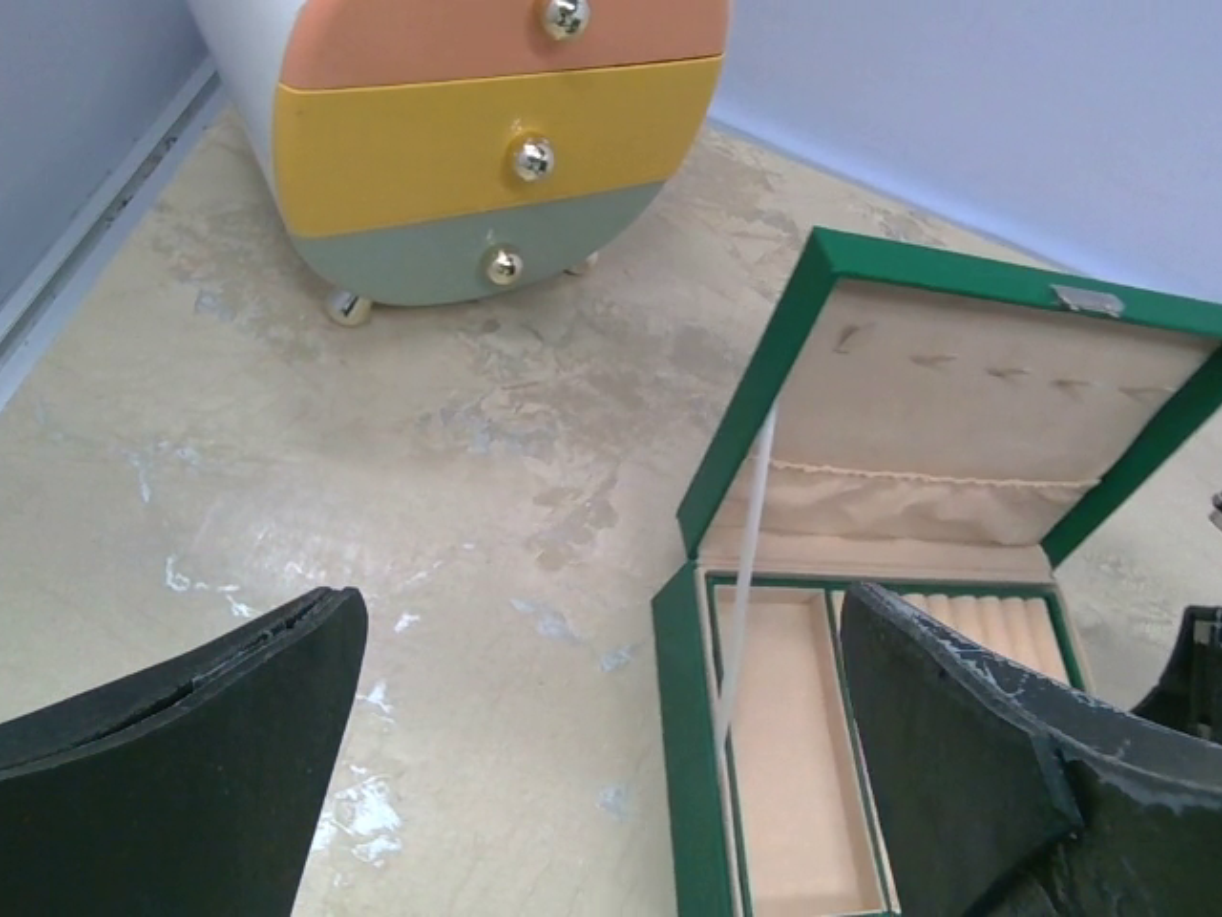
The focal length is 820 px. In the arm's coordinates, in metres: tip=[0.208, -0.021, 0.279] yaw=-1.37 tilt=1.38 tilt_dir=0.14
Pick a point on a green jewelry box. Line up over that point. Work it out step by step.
Green jewelry box: at (970, 396)
Going straight down, the gripper lands at: (448, 816)
Error right in the image ≈ 0.201 m
Error up in the image ≈ 0.166 m
Image right, in the arm's axes = (cos(yaw), sin(yaw)) = (cos(-1.37), sin(-1.37)) = (0.199, -0.980)
Image up, in the arm's axes = (-sin(yaw), cos(yaw)) = (0.980, 0.199)
Move = error right × image right + error up × image up = 0.201 × (0.199, -0.980) + 0.166 × (0.980, 0.199) = (0.203, -0.164) m
Goal = tip + move = (0.208, -0.021) + (0.203, -0.164) = (0.411, -0.185) m
Distance to move = √(0.203² + (-0.164)²) = 0.261 m
Lined up to begin with (within 0.02 m)? 0.261 ≥ 0.02, so no
